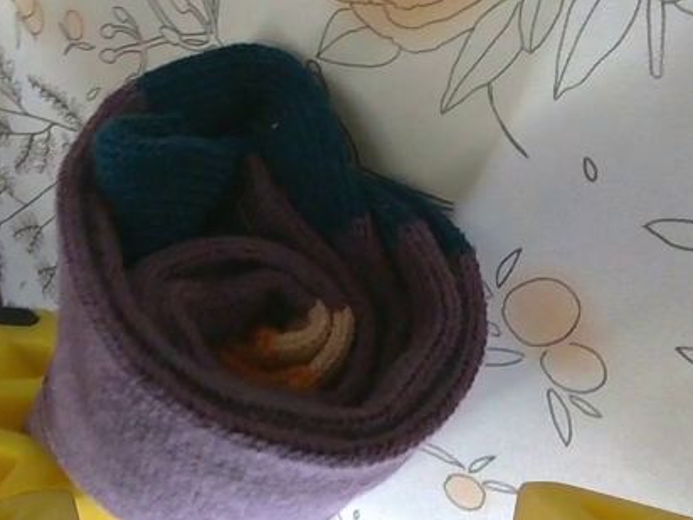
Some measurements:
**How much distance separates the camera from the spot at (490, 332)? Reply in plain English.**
The spot at (490, 332) sits 113 mm from the camera.

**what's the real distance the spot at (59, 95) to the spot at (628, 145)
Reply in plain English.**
The direct distance between the spot at (59, 95) and the spot at (628, 145) works out to 133 mm.

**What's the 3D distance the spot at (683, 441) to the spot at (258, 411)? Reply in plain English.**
The straight-line distance between the spot at (683, 441) and the spot at (258, 411) is 63 mm.

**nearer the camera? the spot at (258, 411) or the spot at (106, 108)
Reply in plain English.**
Of the two, the spot at (258, 411) and the spot at (106, 108), the one nearest the camera is the spot at (258, 411).

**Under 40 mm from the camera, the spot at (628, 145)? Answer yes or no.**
no

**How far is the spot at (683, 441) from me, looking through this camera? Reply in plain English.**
The spot at (683, 441) lies at roughly 100 mm from the camera.

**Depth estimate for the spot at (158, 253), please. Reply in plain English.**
From the viewpoint of this photo, the spot at (158, 253) is 99 mm away.

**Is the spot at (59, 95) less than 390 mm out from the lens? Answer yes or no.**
yes

